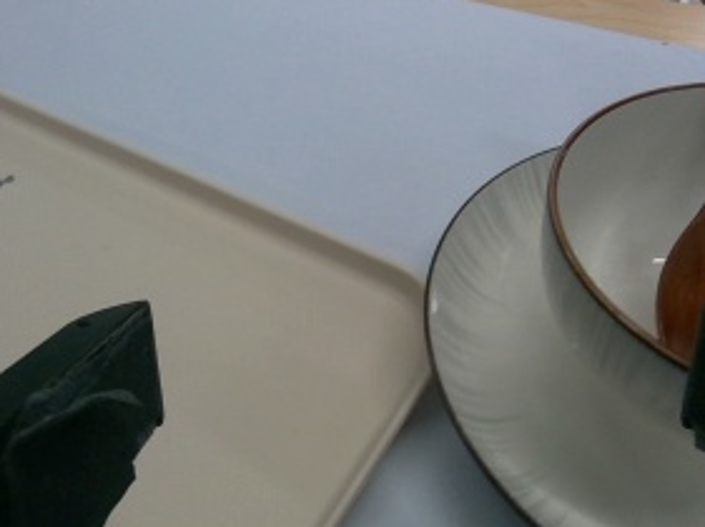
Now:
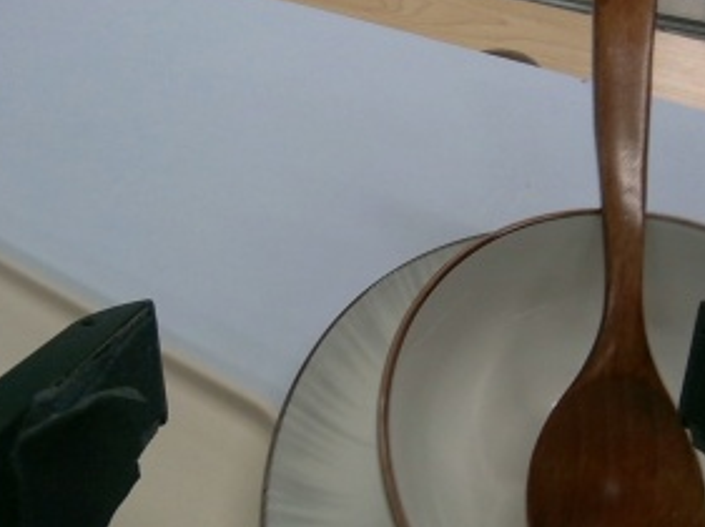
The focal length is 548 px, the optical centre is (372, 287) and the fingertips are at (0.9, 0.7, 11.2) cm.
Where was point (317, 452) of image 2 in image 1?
[459, 301]
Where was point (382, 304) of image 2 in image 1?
[506, 190]
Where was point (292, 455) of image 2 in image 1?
[445, 296]
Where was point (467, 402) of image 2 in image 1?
[592, 255]
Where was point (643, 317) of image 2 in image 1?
out of view
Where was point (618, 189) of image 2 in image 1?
out of view
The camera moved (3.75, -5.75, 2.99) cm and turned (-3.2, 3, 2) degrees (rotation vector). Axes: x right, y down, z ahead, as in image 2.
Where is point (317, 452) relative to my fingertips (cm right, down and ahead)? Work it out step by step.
Same point in image 1: (459, 301)
Lens distortion: small
Without the rotation = (459, 301) rotated by (3.2, -3, -2) degrees = (430, 268)
Shift in y = 268 - 452 = -184 px
Pixels from centre = 268 - 287 = -19 px
Depth = (focal length × move down - pixels from centre × move ahead) / shift = (548 × (-5.75) - (-19) × 2.99) / (-184) = (-3151 - (-56.81)) / (-184) = -3094.19 / (-184) = 16.8 cm
Right of the camera = (x - centre x) × depth / focal length = (317 - 372) × 16.8 / 548 = -1.7 cm
Down from the camera = (y - centre y) × depth / focal length = (452 - 287) × 16.8 / 548 = 5.1 cm
Offset = (right, down, depth) - fingertips = (-1.7, 5.1, 16.8) - (0.9, 0.7, 11.2) = (-2.6, 4.4, 5.6) cm
Between the fingers? no
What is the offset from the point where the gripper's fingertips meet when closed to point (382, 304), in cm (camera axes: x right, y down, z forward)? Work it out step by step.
Same point in image 1: (506, 190)
Lens distortion: small
Without the rotation = (506, 190) rotated by (3.2, -3, -2) degrees = (473, 155)
Shift in y = 155 - 304 = -149 px
Pixels from centre = 155 - 287 = -132 px
Depth = (focal length × move down - pixels from centre × move ahead) / shift = (548 × (-5.75) - (-132) × 2.99) / (-149) = (-3151 - (-394.68)) / (-149) = -2756.32 / (-149) = 18.5 cm
Right of the camera = (x - centre x) × depth / focal length = (382 - 372) × 18.5 / 548 = 0.3 cm
Down from the camera = (y - centre y) × depth / focal length = (304 - 287) × 18.5 / 548 = 0.6 cm
Offset = (right, down, depth) - fingertips = (0.3, 0.6, 18.5) - (0.9, 0.7, 11.2) = (-0.6, -0.1, 7.3) cm
Between the fingers? no
